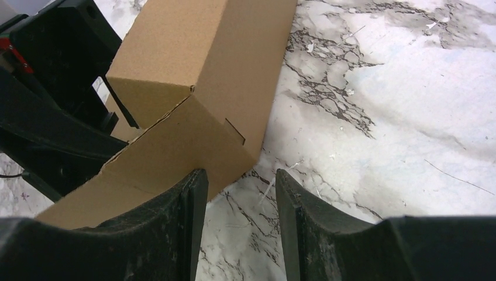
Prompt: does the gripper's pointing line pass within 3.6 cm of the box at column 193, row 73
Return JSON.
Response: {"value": false}

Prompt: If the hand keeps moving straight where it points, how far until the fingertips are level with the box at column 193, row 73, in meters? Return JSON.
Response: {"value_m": 0.014}

